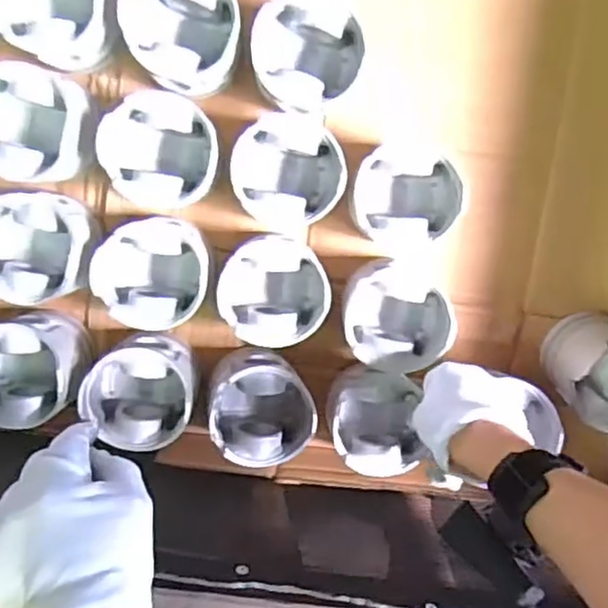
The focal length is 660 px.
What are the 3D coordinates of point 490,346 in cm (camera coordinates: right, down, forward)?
(18.4, 4.1, 64.2)

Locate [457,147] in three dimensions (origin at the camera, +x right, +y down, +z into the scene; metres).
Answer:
(0.141, -0.143, 0.597)

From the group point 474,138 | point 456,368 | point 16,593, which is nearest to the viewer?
point 16,593

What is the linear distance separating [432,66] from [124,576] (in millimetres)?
466

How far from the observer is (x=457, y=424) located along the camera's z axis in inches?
18.61

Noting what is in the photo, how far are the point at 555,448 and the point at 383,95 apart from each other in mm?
350

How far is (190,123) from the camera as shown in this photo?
54.7cm

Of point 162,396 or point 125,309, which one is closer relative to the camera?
point 125,309

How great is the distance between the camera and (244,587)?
415mm

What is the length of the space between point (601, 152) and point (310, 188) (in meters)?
0.28

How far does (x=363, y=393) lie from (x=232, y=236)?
19.8cm

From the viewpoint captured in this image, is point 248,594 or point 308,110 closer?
point 248,594

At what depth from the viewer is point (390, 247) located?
0.63m

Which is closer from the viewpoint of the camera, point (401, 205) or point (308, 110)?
point (308, 110)

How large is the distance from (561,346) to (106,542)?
44.6 centimetres

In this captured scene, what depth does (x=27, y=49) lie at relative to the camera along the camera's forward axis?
539mm

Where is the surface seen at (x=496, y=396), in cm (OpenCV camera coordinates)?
(15.3, 7.3, 51.7)

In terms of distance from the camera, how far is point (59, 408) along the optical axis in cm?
57.5

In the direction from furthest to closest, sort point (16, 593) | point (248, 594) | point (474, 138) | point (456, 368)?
1. point (474, 138)
2. point (456, 368)
3. point (248, 594)
4. point (16, 593)

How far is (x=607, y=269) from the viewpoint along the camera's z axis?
2.107 ft

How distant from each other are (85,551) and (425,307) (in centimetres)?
35.6

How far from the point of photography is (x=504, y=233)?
2.057ft

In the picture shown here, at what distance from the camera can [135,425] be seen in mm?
592
